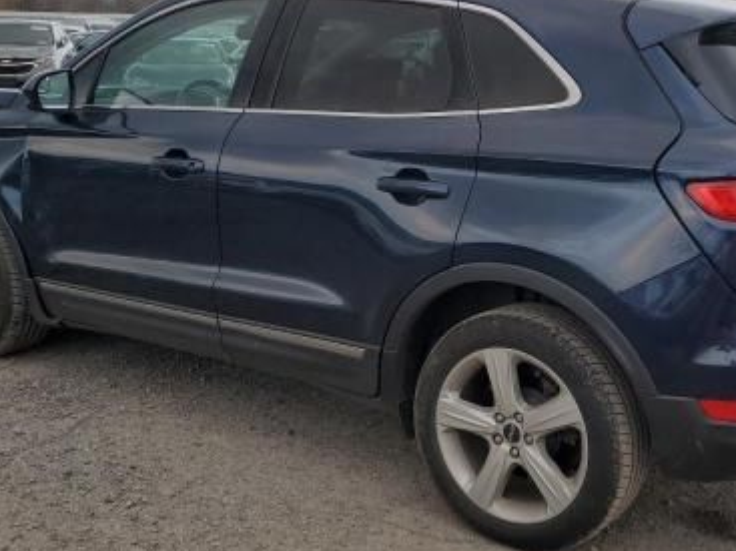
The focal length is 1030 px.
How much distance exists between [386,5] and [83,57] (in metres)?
1.53

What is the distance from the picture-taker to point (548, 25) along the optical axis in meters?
3.08

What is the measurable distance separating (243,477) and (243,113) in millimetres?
1301

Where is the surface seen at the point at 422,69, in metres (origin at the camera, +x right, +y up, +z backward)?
(0.18, 0.67, -3.31)

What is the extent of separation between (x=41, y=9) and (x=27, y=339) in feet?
249

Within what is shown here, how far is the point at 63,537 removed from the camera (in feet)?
10.8

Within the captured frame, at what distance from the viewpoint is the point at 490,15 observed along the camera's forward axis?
3.20 m

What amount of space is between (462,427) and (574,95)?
3.55ft

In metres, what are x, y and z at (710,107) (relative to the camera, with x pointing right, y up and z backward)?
(0.95, 0.47, -2.78)

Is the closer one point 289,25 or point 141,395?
point 289,25

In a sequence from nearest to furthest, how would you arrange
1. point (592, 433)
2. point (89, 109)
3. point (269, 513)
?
point (592, 433) → point (269, 513) → point (89, 109)

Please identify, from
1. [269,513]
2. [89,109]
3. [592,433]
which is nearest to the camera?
[592,433]

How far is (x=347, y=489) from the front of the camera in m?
3.62

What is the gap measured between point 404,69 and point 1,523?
6.37ft

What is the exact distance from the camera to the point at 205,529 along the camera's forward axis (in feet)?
11.0

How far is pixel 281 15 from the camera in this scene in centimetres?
372

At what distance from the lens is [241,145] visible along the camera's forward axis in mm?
3674

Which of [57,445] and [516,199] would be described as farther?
[57,445]

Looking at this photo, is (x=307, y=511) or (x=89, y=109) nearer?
(x=307, y=511)

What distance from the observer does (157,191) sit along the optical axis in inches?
155

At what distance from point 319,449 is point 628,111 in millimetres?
1811

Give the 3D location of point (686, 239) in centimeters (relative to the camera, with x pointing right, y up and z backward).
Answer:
(85, 10, -269)

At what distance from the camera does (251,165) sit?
11.9 ft
